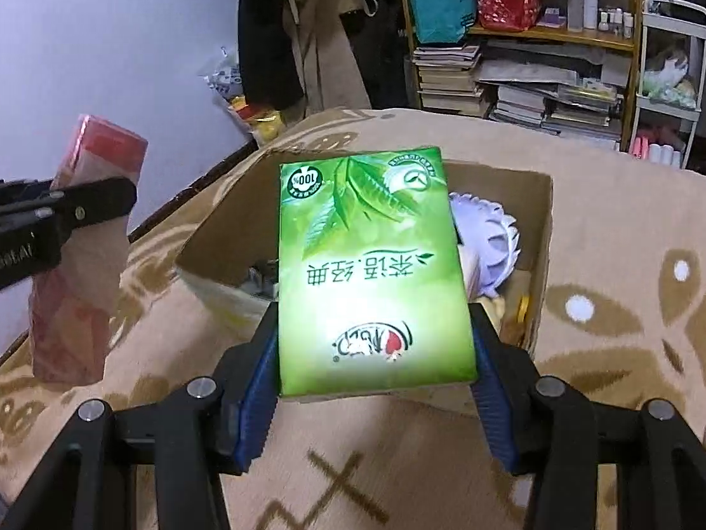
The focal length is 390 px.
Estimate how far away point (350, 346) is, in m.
0.09
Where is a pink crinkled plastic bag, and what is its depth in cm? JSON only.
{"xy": [72, 304], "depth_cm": 13.7}
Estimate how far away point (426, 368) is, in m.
0.09
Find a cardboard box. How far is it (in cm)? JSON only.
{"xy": [237, 235], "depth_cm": 32.1}
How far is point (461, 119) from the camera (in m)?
0.59
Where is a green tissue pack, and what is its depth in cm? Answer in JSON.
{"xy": [371, 290], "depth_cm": 10.0}
